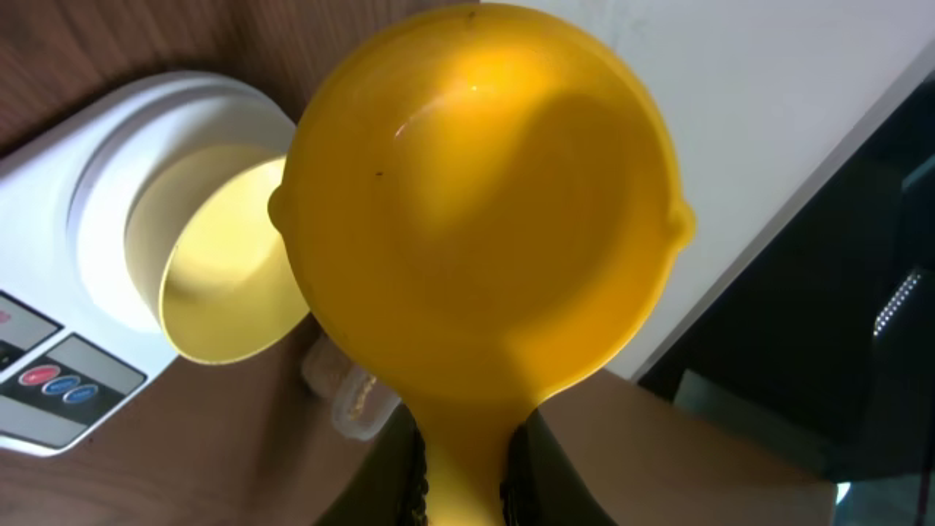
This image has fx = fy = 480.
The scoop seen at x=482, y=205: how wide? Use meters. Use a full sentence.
The scoop seen at x=482, y=205 measures 0.070 m across.

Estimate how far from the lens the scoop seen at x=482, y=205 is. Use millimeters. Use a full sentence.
In this image, the depth of the scoop seen at x=482, y=205 is roughly 96 mm.

